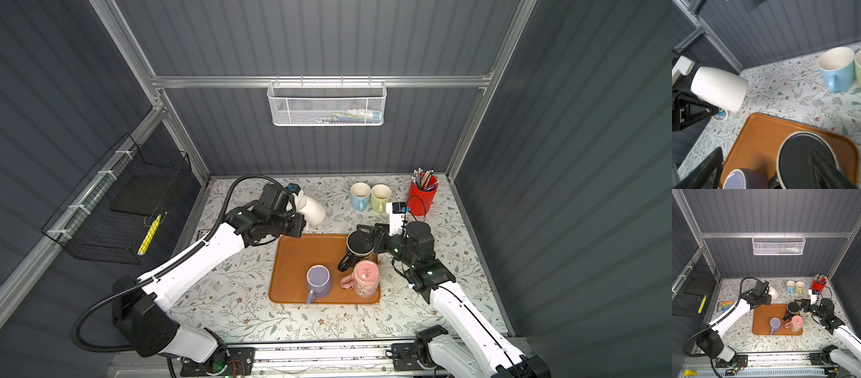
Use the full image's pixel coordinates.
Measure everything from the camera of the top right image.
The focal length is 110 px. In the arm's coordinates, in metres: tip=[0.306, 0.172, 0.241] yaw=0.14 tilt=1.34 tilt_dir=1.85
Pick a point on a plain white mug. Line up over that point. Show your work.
Plain white mug: pixel (719, 88)
Spot straight below the gripper: (804, 179)
Gap right in the picture ~ -0.096 m
Gap up in the picture ~ 0.128 m
Picture right, in the arm's axes = (cos(yaw), sin(yaw)) = (cos(0.14), sin(0.14)) = (0.990, 0.140)
Picture up, in the arm's axes = (-sin(yaw), cos(yaw)) = (-0.140, 0.990)
Move = gap right * picture right + gap up * picture up = -0.096 * (0.990, 0.140) + 0.128 * (-0.140, 0.990) = (-0.113, 0.113) m
Goal = tip + move = (0.306, 0.172) + (-0.113, 0.113) = (0.193, 0.285) m
Length of the move = sqrt((-0.113)**2 + 0.113**2) = 0.160 m
Lined up already (within 0.02 m)? 0.160 >= 0.02, so no
